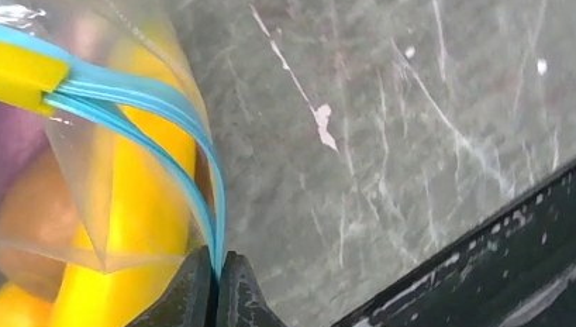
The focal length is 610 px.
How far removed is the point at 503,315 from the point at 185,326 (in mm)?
408

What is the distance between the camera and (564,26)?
477 mm

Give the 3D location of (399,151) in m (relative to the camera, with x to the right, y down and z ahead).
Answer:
(0.078, -0.008, 0.440)

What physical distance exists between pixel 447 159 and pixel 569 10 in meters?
0.15

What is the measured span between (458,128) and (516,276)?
0.12 meters

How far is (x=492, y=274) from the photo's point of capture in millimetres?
453

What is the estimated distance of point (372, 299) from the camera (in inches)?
16.99

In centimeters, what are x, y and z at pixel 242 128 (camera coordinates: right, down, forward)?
(-3.1, -2.3, 41.3)

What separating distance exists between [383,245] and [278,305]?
8.6 centimetres

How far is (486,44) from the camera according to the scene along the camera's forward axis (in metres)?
0.46

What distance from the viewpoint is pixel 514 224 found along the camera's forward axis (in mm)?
459

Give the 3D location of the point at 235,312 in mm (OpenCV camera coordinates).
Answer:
(-9, 25, 100)

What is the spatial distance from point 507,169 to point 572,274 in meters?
0.09

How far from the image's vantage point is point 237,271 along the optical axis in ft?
0.41

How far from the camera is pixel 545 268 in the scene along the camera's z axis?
0.46m

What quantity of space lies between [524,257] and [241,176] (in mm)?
221

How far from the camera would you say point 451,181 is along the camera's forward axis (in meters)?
0.45

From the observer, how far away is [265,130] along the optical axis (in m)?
0.42
